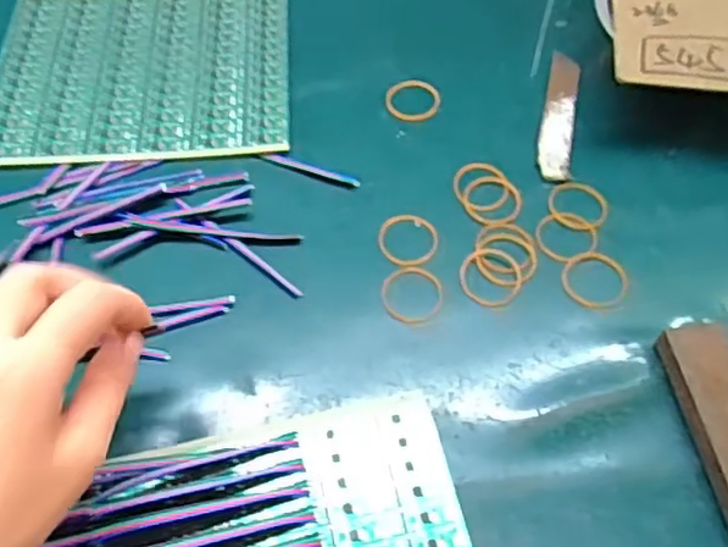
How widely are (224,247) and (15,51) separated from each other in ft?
0.742

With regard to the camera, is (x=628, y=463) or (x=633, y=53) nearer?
(x=628, y=463)

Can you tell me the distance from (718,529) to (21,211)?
0.396 meters

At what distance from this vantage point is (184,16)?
51.4 centimetres

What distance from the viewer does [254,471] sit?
1.121 ft

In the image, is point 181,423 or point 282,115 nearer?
point 181,423

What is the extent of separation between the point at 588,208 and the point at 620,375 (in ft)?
0.343

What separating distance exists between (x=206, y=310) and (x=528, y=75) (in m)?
0.263

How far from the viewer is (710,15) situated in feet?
1.517

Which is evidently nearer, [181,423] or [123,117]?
[181,423]

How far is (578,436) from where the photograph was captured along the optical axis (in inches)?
13.99

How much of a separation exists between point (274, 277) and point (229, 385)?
0.214ft

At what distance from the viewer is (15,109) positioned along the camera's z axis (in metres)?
0.458

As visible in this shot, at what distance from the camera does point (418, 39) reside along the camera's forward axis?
1.660 feet

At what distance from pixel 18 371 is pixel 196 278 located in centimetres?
15.9

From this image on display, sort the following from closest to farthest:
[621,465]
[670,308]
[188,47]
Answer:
[621,465], [670,308], [188,47]

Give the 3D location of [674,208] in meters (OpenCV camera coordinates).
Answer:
(0.179, -0.038, 0.433)

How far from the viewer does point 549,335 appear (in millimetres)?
386

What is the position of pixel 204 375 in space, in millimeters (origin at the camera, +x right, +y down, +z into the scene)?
(-82, 52, 370)

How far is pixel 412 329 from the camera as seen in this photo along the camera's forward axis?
38.4cm

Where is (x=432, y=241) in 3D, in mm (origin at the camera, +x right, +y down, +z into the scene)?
(38, -18, 414)

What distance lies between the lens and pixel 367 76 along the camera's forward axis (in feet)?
1.589

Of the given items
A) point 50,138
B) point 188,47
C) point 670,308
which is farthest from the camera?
point 188,47
